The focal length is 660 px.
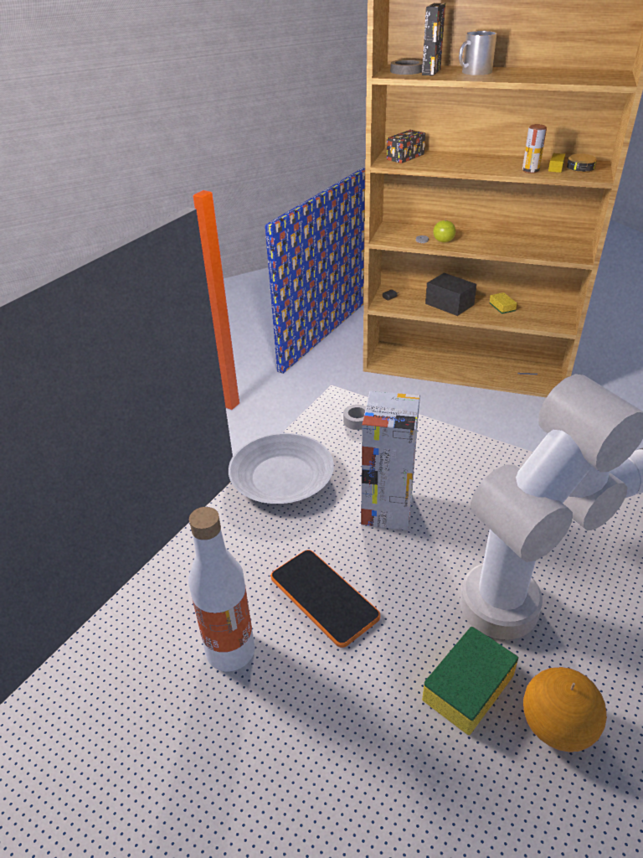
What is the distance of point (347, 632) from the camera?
81.1 cm

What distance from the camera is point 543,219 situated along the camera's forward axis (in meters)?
2.318

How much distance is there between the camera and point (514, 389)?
2520 mm

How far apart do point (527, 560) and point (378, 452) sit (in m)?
0.240

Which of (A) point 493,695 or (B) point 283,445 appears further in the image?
(B) point 283,445

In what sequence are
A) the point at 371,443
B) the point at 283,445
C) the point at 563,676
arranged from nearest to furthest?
the point at 563,676 → the point at 371,443 → the point at 283,445

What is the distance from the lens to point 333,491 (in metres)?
1.016

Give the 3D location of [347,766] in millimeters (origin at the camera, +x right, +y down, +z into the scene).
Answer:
(27, 354, 694)

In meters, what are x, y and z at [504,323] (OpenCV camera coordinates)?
(0.663, -0.384, 2.392)

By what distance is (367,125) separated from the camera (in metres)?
2.087

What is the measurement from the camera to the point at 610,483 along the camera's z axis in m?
0.799

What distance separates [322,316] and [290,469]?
182.9cm

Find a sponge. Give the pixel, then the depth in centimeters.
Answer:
[470,679], 72.5 centimeters

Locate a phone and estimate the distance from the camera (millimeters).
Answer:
(326, 597), 852 millimeters

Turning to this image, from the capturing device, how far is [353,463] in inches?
41.92

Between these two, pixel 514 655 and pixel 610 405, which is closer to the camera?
pixel 610 405

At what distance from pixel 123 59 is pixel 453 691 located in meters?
2.752

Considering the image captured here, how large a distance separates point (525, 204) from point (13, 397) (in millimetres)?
1913

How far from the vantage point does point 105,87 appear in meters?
2.648
